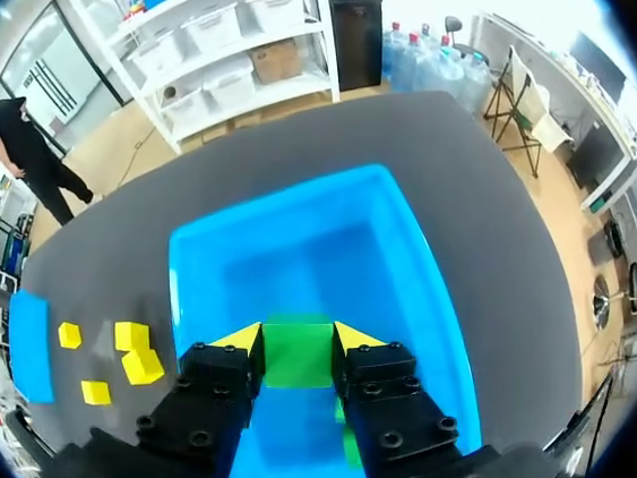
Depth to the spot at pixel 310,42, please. Estimated at 122 centimetres.
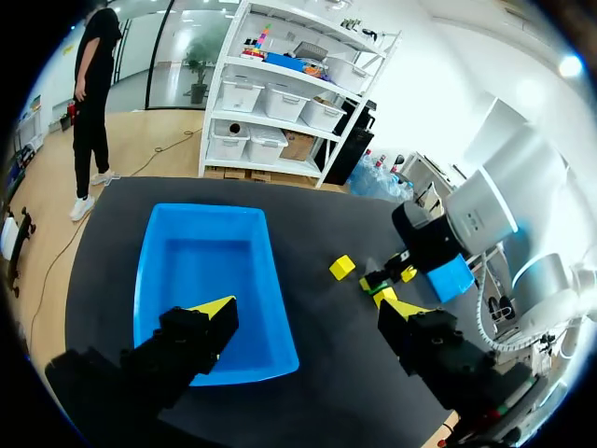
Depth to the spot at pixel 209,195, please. Estimated at 36 centimetres.
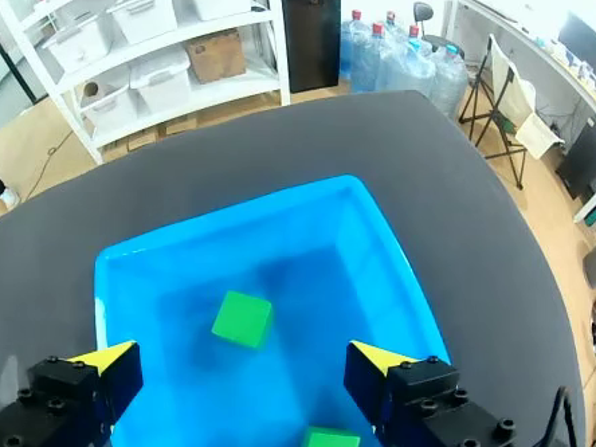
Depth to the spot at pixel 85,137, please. Estimated at 113 centimetres.
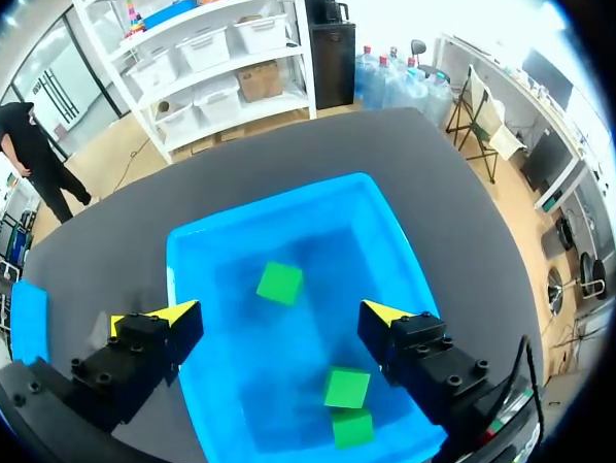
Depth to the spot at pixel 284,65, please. Estimated at 130 centimetres.
